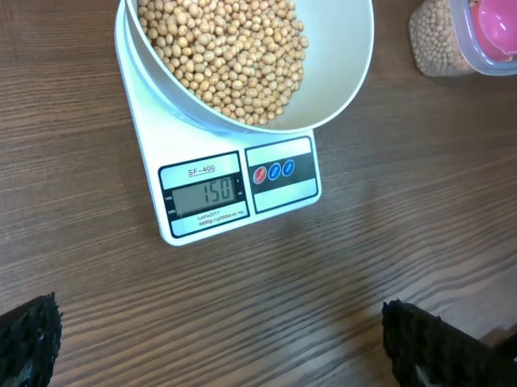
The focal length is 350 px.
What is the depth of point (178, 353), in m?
0.275
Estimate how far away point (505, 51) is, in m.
0.370
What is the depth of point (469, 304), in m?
0.417
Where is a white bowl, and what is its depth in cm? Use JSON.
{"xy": [338, 19], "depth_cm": 25.6}
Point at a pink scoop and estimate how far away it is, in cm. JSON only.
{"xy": [513, 28], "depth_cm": 38.6}
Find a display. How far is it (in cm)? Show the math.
Location: (201, 197)
Edge pixels: (175, 204), (233, 187)
Size in pixels = sqrt((233 - 175)^2 + (204 - 187)^2) = 60 px
Physical size ≈ 4.8 cm
Distance from the camera = focal length * physical size / size in pixels = 350 * 4.8 / 60 = 28.0 cm
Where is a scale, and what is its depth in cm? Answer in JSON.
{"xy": [233, 177], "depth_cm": 28.0}
